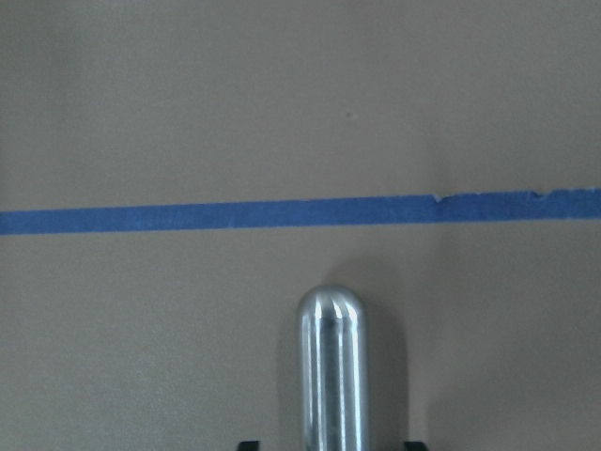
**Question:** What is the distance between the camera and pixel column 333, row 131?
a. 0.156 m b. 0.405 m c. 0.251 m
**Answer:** a. 0.156 m

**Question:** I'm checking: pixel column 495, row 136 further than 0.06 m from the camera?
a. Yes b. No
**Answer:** a. Yes

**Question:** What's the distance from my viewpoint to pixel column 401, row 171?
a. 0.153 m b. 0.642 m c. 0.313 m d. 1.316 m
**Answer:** a. 0.153 m

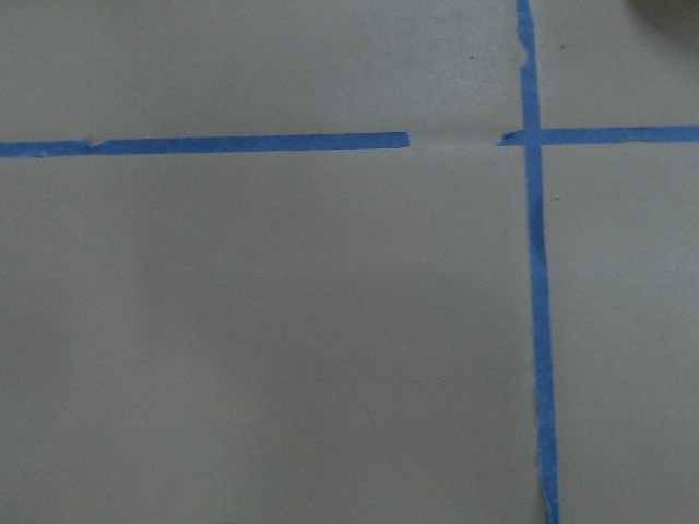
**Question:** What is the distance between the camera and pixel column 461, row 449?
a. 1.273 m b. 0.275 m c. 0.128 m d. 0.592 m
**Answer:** b. 0.275 m

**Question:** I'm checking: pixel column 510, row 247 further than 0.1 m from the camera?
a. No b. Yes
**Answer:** b. Yes

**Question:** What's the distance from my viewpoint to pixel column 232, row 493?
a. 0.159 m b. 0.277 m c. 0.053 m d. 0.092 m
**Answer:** b. 0.277 m

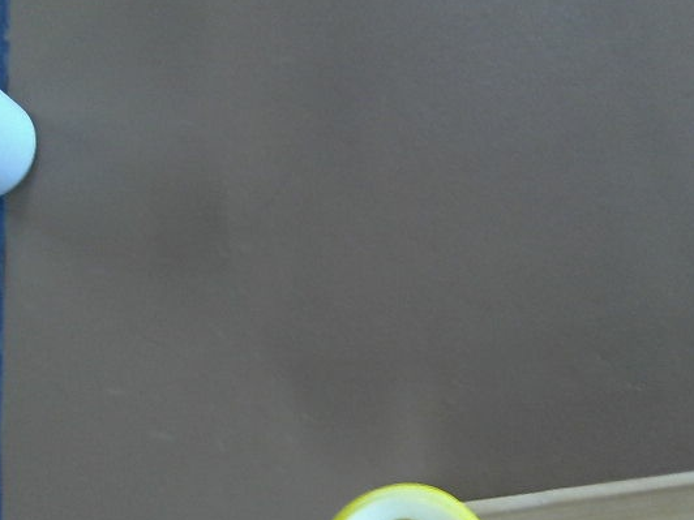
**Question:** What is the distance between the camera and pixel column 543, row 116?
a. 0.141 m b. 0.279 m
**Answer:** b. 0.279 m

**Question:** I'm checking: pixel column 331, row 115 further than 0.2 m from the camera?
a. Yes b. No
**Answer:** a. Yes

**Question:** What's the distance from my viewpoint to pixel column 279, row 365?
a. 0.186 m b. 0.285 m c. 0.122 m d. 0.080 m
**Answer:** b. 0.285 m

